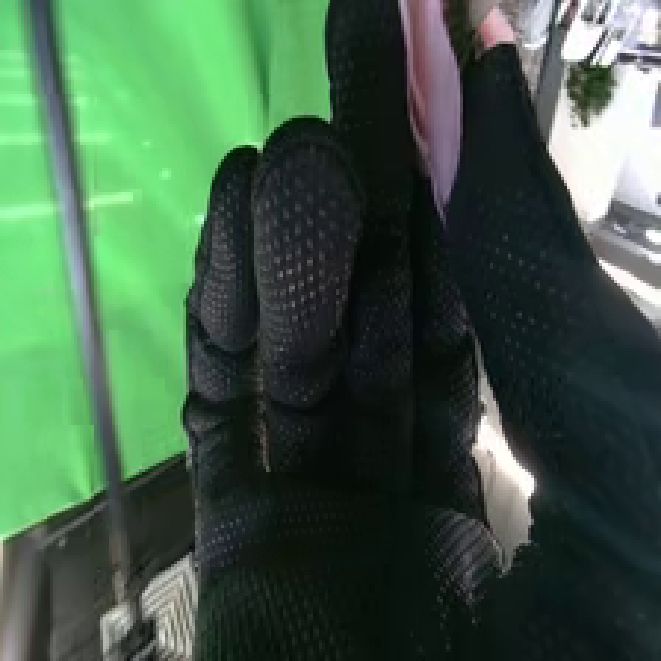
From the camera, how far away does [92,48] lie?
0.875 m

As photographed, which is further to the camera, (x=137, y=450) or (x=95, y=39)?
(x=137, y=450)

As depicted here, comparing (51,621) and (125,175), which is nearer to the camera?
(125,175)

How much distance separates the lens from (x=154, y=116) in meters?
0.998

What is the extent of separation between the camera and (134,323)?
109.4cm

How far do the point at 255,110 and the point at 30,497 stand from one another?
3.204 ft

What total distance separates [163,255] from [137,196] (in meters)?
0.132

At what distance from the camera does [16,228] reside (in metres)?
0.856

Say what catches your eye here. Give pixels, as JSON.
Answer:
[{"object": "pale pink petal", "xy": [435, 90]}]

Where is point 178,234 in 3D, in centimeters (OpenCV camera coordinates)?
(-52.1, -17.8, 111.7)

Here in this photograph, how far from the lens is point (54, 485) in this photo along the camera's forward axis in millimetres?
1046

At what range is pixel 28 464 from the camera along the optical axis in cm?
98.6

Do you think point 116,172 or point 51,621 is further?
point 51,621

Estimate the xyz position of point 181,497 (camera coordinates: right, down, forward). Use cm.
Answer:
(-108.4, 67.7, 236.4)

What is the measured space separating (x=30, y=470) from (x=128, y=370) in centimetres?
29.9

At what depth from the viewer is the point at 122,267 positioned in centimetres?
103.3

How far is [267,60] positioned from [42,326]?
804 mm

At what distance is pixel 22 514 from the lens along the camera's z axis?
100.7 cm
